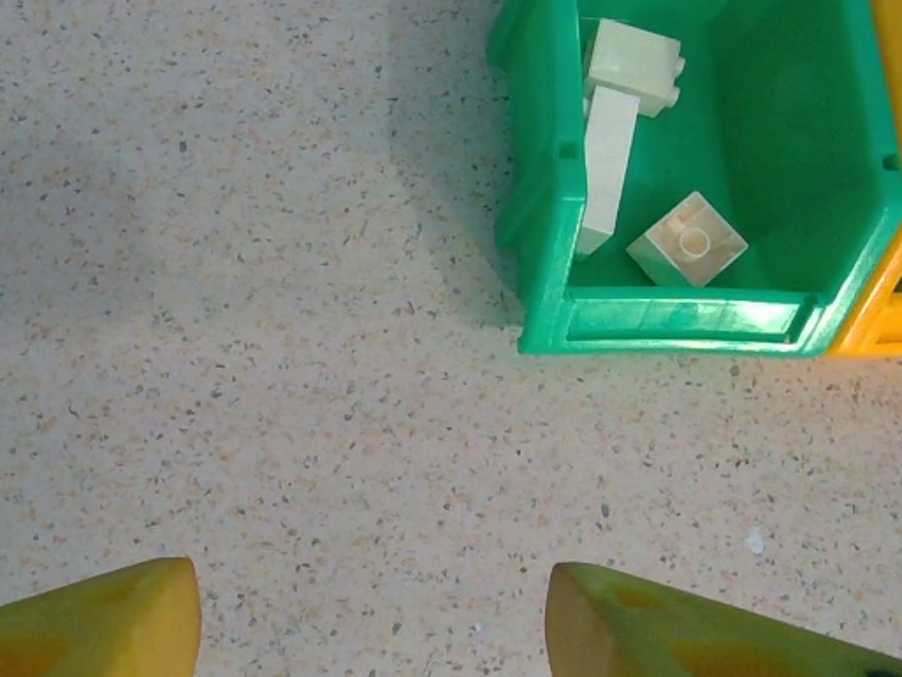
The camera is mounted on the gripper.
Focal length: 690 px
In the left-right direction, the white-brick bin located at column 556, row 190 is displaced from the claw by 6.0 centimetres right.
Along the gripper's pointing direction, the white-brick bin located at column 556, row 190 lies ahead of the fingertips by 15.8 centimetres.
Looking through the wrist camera, the vertical separation between the gripper's forward line and the white-brick bin located at column 556, row 190 is 1.6 centimetres up.
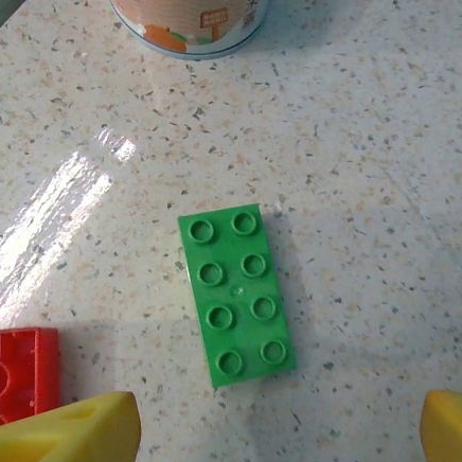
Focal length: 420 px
In the left-right direction, the flat green brick is displaced from the claw by 1.5 centimetres left.
Along the gripper's pointing direction, the flat green brick lies ahead of the fingertips by 6.2 centimetres.
Looking through the wrist camera, the vertical separation between the gripper's forward line and the round silver-topped tin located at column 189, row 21 is 8.4 centimetres up.
